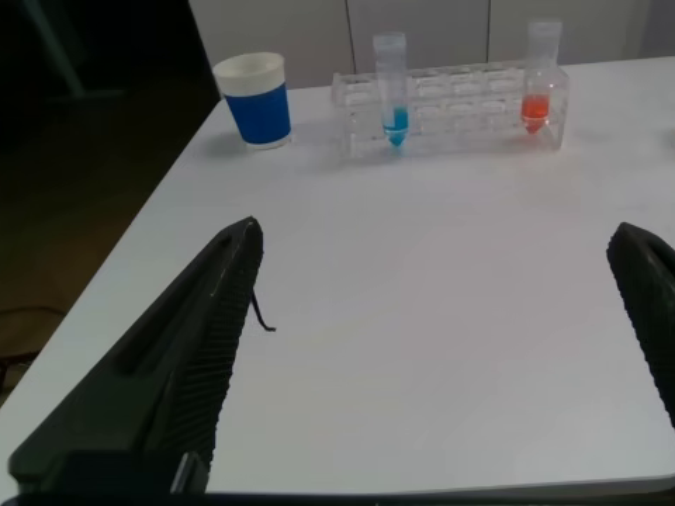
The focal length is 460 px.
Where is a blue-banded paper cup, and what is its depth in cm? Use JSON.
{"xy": [249, 75], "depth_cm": 47.4}
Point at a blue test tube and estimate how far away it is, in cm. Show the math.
Position in the image: (390, 42)
Opposite edges: (389, 32), (393, 143)
Size in the image = √((393 − 389)² + (143 − 32)²) = 111 px
Physical size ≈ 10.7 cm
Depth = focal length × physical size / size in the image = 460 × 10.7 / 111 = 44.3 cm
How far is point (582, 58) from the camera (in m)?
1.169
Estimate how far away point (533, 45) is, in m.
0.436
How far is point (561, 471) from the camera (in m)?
0.237
